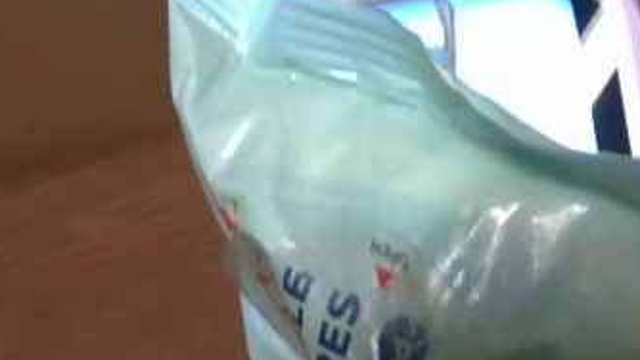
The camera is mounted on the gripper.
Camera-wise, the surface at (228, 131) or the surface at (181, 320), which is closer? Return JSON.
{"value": "surface at (228, 131)"}
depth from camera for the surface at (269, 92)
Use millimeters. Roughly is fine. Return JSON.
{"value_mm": 85}
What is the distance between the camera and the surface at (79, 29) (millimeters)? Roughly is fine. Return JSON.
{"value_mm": 247}
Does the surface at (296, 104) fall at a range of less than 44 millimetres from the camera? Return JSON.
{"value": false}
